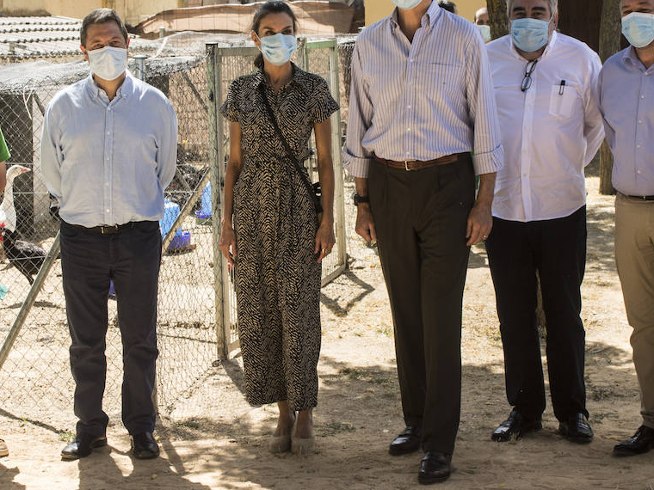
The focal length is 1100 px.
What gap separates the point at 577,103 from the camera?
484 centimetres

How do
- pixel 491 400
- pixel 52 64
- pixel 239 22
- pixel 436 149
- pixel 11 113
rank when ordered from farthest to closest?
pixel 239 22
pixel 11 113
pixel 52 64
pixel 491 400
pixel 436 149

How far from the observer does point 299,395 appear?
16.1 ft

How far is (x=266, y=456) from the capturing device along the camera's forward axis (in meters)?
5.12

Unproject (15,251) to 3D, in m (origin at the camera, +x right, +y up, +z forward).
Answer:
(-2.27, -0.05, 7.99)

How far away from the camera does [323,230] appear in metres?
4.84

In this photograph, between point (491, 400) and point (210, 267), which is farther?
point (210, 267)

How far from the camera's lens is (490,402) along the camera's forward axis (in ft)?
19.1

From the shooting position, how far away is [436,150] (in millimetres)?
4508

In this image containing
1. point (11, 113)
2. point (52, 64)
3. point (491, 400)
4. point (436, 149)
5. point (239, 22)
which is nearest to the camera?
point (436, 149)

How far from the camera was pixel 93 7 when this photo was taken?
64.3 ft

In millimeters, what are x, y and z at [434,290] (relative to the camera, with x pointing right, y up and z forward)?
(448, -190, 4593)

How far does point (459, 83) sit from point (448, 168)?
0.35m

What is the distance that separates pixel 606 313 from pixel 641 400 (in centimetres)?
238

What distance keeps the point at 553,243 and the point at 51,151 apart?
2252 millimetres

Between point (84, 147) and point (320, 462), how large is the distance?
1748mm

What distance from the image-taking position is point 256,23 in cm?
475

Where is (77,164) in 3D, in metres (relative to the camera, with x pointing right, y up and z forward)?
(-1.09, 0.35, 4.81)

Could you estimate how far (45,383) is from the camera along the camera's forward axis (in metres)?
6.43

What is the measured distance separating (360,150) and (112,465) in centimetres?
181

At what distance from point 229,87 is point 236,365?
92.3 inches

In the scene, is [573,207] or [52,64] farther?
[52,64]

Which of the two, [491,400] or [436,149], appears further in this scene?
[491,400]
